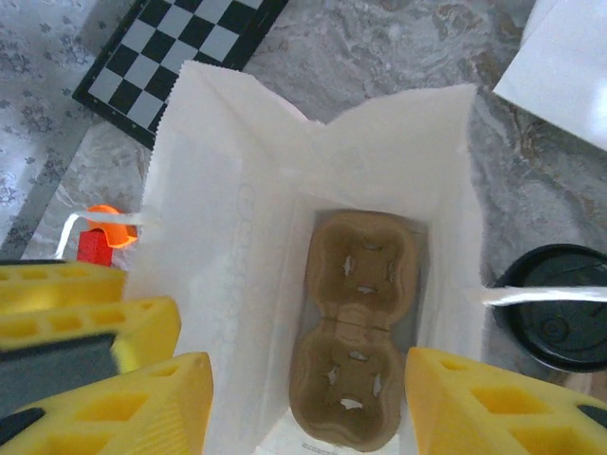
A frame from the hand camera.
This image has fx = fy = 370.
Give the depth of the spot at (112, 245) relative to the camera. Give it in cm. About 47.9 centimeters.
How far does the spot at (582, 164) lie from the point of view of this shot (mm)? Somewhere near 371 millimeters.
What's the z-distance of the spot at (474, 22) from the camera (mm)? About 426 millimeters.
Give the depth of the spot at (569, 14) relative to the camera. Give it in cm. Depth: 33.7 centimeters.
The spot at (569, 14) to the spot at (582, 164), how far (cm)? My estimate is 14.1 centimeters.
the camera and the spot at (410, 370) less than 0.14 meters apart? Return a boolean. true
